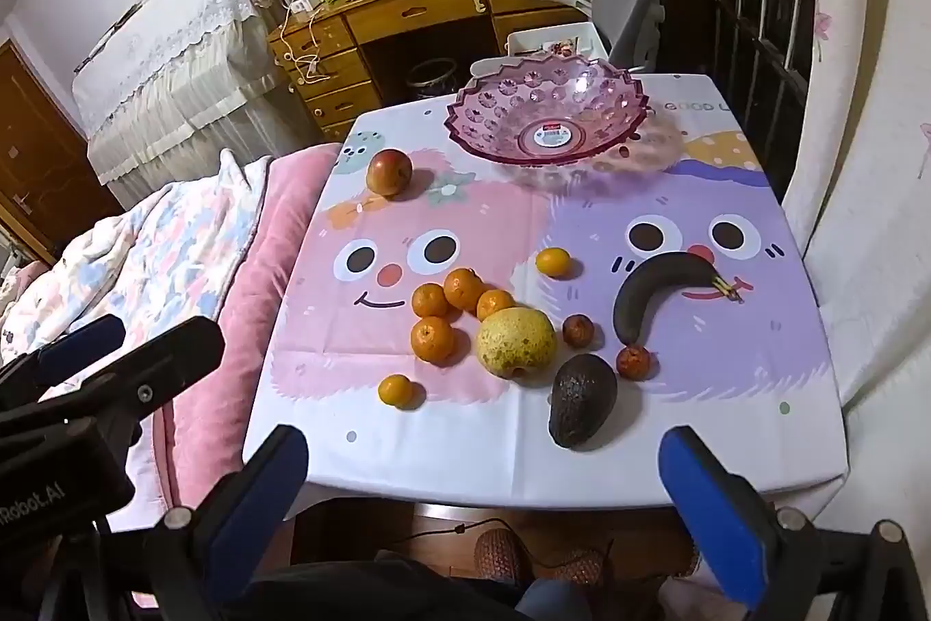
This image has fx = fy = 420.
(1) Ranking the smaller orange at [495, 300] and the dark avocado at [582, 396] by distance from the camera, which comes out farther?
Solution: the smaller orange
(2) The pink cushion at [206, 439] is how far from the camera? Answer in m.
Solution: 0.617m
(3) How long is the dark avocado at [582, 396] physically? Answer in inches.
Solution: 3.1in
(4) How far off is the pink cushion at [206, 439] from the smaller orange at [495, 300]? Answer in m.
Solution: 0.610m
